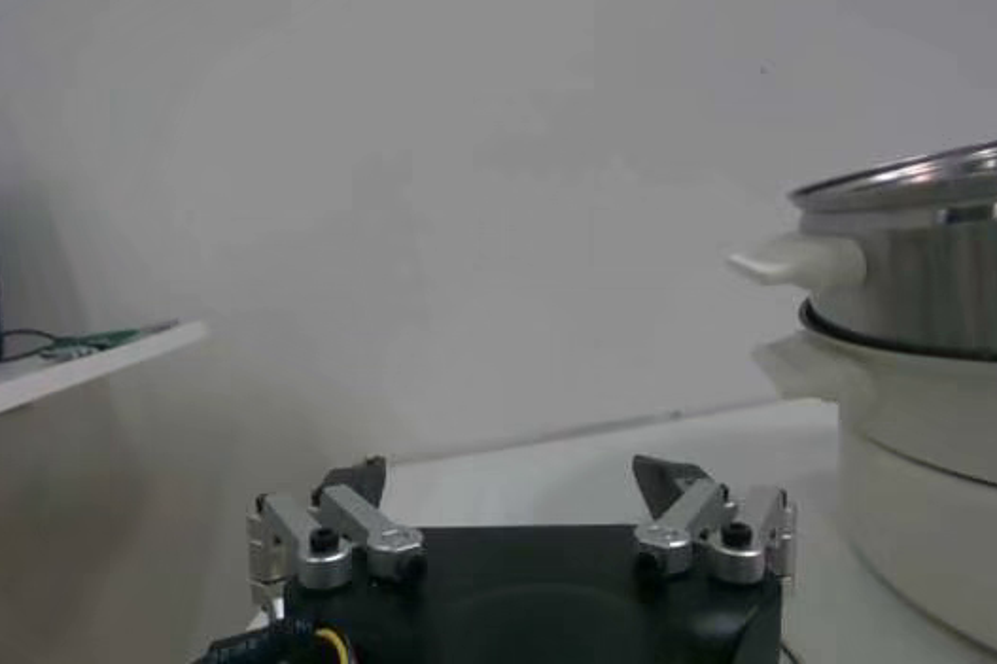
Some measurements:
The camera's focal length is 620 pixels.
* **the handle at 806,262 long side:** 2.6 inches
